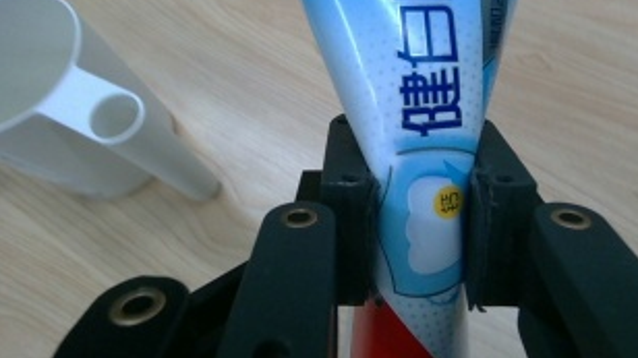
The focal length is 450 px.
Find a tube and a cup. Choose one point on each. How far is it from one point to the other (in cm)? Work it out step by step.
Tube: pixel (417, 46), depth ≈ 7.8 cm
Cup: pixel (23, 92), depth ≈ 22.1 cm
Difference across the image ≈ 17.8 cm
Depth difference = 22.1 − 7.8 = 14.3 cm
Distance = √(difference across the image² + depth difference²) = √(17.8² + 14.3²) = 22.8 cm
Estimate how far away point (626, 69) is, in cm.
28.0
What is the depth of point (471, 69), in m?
0.080
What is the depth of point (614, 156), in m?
0.255
